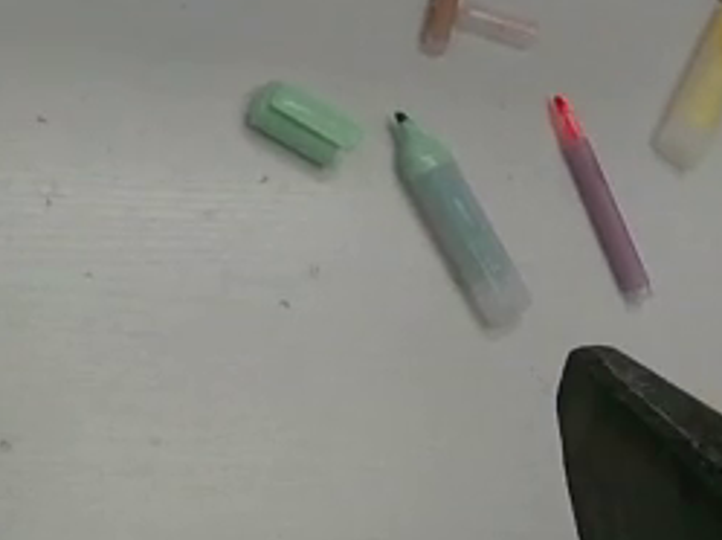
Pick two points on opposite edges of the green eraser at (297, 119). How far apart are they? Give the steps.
Real size ≈ 4.7 cm
Endpoints: (253, 94), (349, 149)
Size in the image = √((349 − 253)² + (149 − 94)²) = 111 px
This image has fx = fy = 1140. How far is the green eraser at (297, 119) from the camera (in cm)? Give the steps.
Depth = focal length × real size / size in the image = 1140 × 4.7 / 111 = 48.3 cm
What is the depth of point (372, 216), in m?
0.493
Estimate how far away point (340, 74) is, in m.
0.517
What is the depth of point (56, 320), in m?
0.427
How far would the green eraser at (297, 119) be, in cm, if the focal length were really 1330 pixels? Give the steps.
Depth = focal length × real size / size in the image = 1330 × 4.7 / 111 = 56.3 cm
